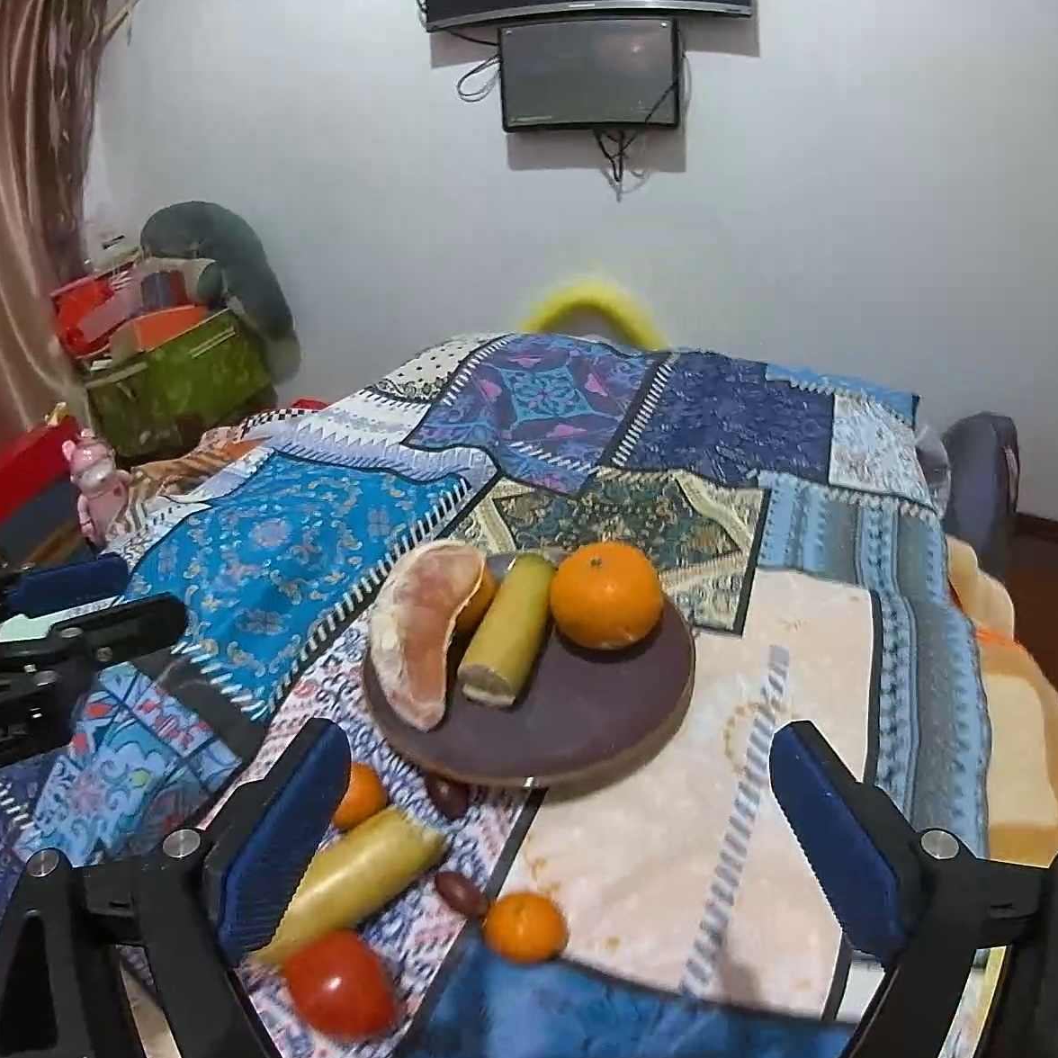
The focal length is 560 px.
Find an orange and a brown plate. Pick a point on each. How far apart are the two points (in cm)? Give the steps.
Orange: at (605, 599), depth ≈ 31.0 cm
Brown plate: at (590, 713), depth ≈ 29.9 cm
Offset in the image plane ≈ 6.3 cm
Depth offset = 31.0 - 29.9 = 1.1 cm
Distance = √(offset in the image plane² + depth offset²) = √(6.3² + 1.1²) = 6.4 cm
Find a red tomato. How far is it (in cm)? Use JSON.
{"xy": [340, 990], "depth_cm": 16.2}
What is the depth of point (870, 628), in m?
0.330
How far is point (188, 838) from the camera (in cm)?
6.5
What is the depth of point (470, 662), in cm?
29.4
